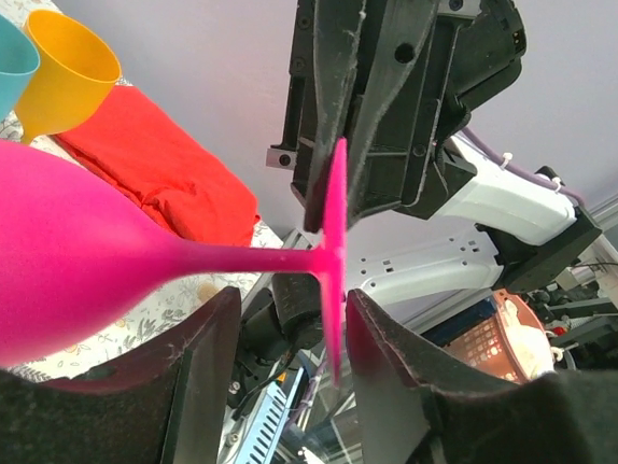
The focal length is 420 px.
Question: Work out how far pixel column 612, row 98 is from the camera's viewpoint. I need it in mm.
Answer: About 628 millimetres

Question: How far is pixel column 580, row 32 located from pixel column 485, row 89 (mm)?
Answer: About 452 millimetres

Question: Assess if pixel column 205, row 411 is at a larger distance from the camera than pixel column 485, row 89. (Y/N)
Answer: N

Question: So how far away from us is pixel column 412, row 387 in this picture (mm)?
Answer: About 70 millimetres

